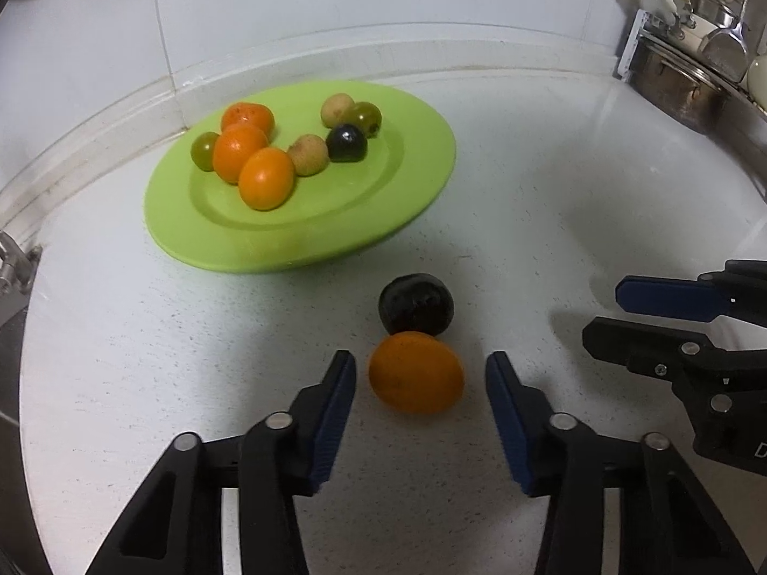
Would carrying the orange at x=416, y=374 to the green fruit at x=204, y=143 move it farther from the camera or closer to the camera? Return JSON. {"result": "farther"}
I need the green plate at x=342, y=209 at the green fruit at x=204, y=143. Do I move it left or right in the picture? Return JSON. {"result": "left"}
Which horizontal direction in the frame leads the green fruit at x=204, y=143 to the orange at x=416, y=374? Return JSON. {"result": "right"}
Would a finger opening of 61 millimeters be too small for the orange at x=416, y=374? Return JSON. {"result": false}
In the image, to move the small dark fruit at x=416, y=301 to the green plate at x=342, y=209, is the direction down or up? Return JSON. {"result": "up"}
To put the green fruit at x=204, y=143 where the small dark fruit at x=416, y=301 is, should it go right or left in the photo? Return JSON. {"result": "right"}
For moving the green plate at x=342, y=209 to the orange at x=416, y=374, state the direction in the image: up or down. Return JSON. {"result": "down"}
To get to the orange at x=416, y=374, which way along the depth axis does the green plate at x=342, y=209 move, closer to the camera or farther from it? Return JSON. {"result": "closer"}
